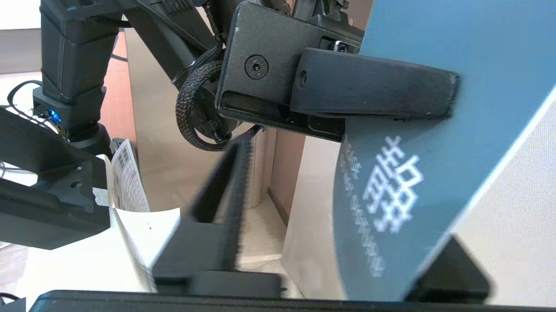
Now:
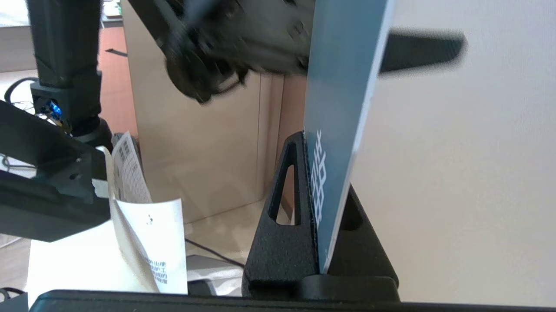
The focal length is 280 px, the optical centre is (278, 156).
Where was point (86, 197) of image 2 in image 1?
[87, 205]
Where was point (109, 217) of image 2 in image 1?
[109, 226]
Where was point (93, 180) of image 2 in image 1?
[93, 188]
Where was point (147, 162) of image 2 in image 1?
[145, 168]
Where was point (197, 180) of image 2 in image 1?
[194, 186]
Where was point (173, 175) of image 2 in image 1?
[171, 181]
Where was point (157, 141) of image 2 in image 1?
[156, 146]
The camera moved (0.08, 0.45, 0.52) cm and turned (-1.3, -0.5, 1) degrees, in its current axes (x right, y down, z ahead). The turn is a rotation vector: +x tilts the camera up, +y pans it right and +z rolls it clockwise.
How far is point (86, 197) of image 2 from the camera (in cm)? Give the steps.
Match in image 1: (87, 205)
Lens distortion: small
With the camera's turn undone = (87, 205) rotated by (1.3, 0.5, -1) degrees = (92, 201)
Disparity in x = 92 - 86 = 6 px, too small to triangulate
Depth: about 23.9 cm
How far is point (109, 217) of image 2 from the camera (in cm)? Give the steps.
Match in image 1: (109, 226)
Lens distortion: small
With the camera's turn undone = (109, 226) rotated by (1.3, 0.5, -1) degrees = (114, 222)
Disparity in x = 114 - 109 = 5 px, too small to triangulate
Depth: about 24.0 cm
